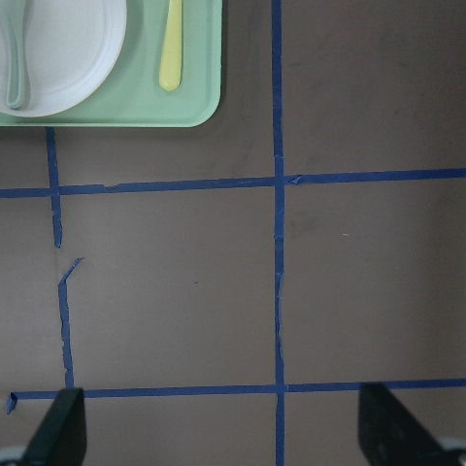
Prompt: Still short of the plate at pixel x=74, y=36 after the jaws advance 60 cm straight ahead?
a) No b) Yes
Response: a) No

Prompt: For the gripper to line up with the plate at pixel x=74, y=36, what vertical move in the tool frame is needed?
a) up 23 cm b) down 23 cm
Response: a) up 23 cm

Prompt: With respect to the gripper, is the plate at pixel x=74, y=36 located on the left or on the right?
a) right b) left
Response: b) left

